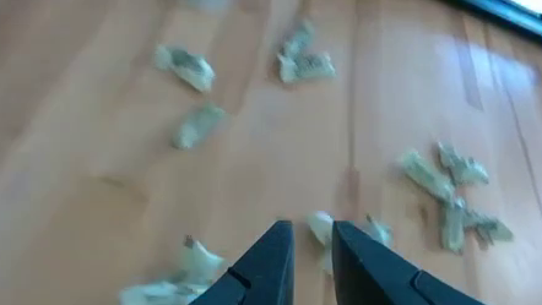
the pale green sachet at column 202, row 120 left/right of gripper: left
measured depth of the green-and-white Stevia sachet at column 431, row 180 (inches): 13.9
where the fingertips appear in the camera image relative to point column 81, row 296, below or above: above
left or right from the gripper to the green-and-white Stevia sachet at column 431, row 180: right
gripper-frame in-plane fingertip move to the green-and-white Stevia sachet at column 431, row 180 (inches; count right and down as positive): 4.7, 2.9
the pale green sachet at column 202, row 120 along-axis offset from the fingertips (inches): 8.0
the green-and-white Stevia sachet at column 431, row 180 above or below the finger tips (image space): above
